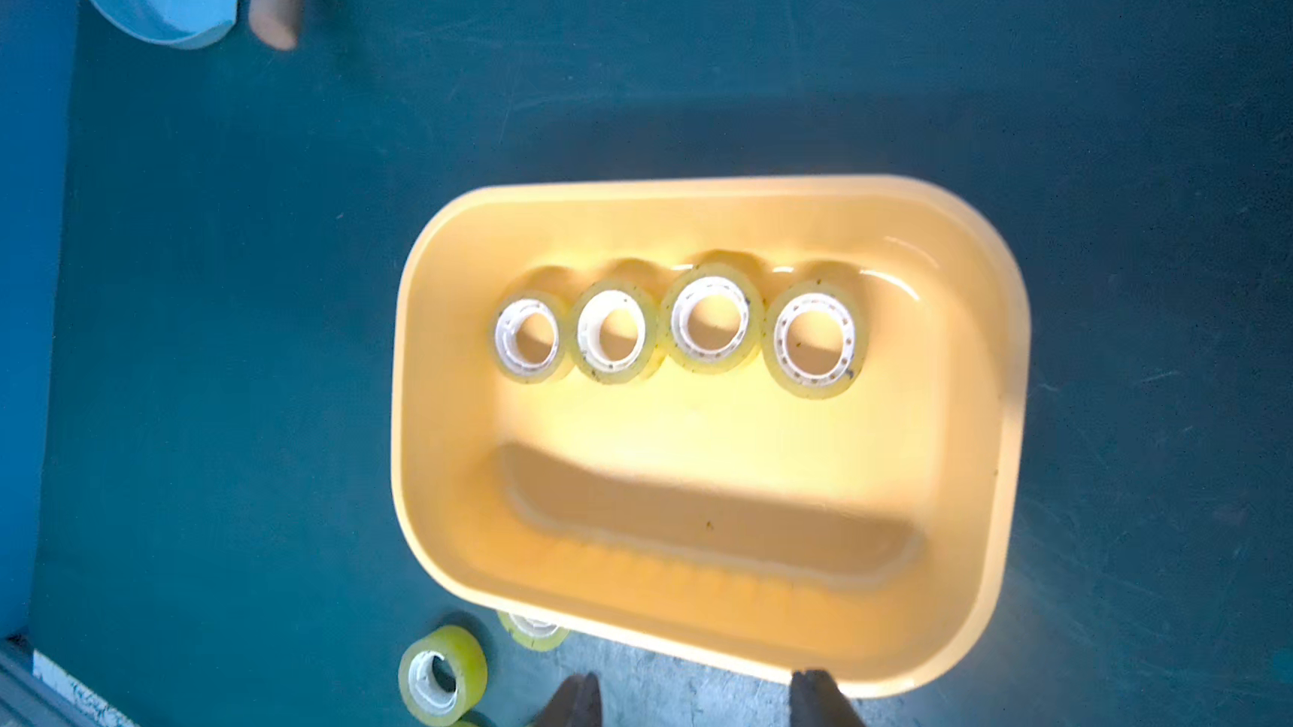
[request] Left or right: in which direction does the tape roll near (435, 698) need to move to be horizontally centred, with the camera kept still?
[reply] right
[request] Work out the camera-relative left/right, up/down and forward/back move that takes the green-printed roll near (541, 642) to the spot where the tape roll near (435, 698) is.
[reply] 6.9 centimetres to the left, 4.2 centimetres down, 2.9 centimetres forward
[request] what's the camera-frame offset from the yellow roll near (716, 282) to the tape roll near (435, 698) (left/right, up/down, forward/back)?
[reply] 15.8 centimetres to the left, 20.7 centimetres down, 6.8 centimetres forward
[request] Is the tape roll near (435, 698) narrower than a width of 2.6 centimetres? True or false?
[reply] false
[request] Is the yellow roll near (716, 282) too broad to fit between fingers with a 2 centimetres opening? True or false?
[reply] true
